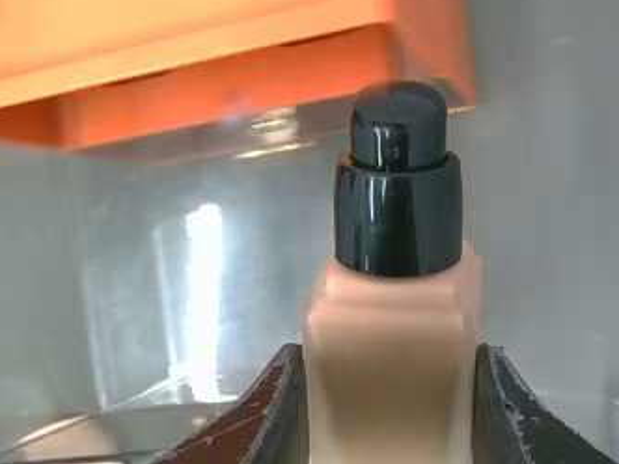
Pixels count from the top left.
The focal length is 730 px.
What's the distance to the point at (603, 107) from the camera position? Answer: 12.0 in.
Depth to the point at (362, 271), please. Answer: 5.2 in.
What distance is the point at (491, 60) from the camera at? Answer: 12.8 in.
